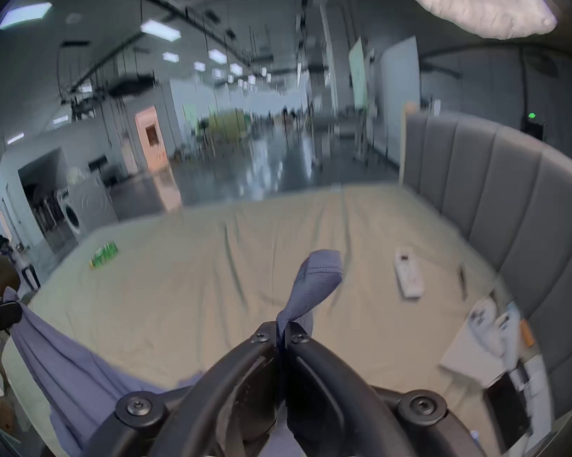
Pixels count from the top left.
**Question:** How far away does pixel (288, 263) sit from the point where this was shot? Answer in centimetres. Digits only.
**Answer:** 52.4

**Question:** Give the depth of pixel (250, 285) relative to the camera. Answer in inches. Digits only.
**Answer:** 18.6

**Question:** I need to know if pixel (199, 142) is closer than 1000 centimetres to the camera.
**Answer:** Yes.

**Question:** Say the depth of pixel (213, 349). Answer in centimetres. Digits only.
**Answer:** 33.3

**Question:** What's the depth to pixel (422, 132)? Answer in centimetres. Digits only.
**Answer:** 59.0

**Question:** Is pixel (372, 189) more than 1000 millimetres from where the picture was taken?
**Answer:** No.

